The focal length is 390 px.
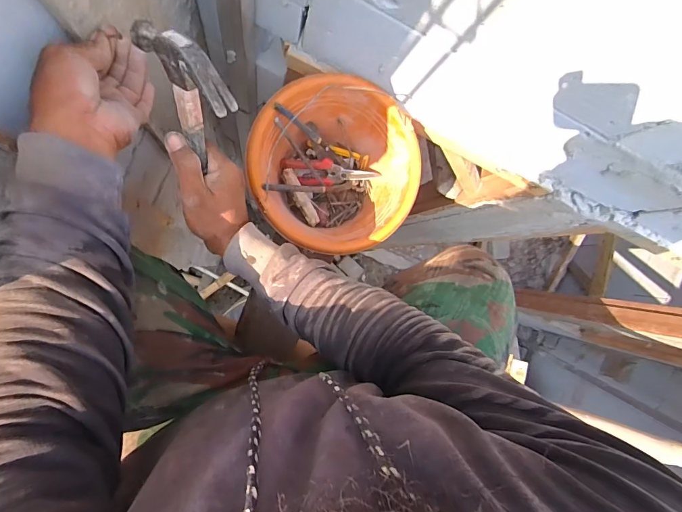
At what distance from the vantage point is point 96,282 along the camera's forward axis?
304mm

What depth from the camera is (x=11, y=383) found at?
0.245 meters

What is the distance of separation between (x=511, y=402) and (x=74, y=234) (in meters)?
0.365

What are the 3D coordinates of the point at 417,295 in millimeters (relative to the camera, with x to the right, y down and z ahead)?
(103, 55, 538)

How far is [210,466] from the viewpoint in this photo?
254 millimetres

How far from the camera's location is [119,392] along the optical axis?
30.3 cm

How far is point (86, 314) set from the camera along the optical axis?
29.3cm

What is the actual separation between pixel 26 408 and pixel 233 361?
0.766 ft

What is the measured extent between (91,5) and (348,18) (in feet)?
0.910

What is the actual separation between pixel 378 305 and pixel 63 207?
0.310 meters

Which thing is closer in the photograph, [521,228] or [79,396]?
[79,396]

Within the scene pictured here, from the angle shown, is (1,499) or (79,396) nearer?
(1,499)

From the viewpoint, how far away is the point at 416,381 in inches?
14.79

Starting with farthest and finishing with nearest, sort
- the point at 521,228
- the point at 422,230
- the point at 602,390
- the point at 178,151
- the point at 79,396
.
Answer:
1. the point at 602,390
2. the point at 422,230
3. the point at 521,228
4. the point at 178,151
5. the point at 79,396

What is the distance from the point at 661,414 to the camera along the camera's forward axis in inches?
82.84

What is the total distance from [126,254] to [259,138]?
29.2cm

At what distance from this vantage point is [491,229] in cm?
107.7

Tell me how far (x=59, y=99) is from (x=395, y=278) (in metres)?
0.440

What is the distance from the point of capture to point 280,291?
442 mm

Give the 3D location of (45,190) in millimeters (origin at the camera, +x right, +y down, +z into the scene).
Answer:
(-231, -51, 301)

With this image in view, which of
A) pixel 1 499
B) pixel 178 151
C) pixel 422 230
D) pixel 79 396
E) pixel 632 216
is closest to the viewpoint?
pixel 1 499

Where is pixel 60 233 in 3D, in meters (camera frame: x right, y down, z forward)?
(-0.219, -0.017, 0.299)

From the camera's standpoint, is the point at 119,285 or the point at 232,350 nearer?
the point at 119,285
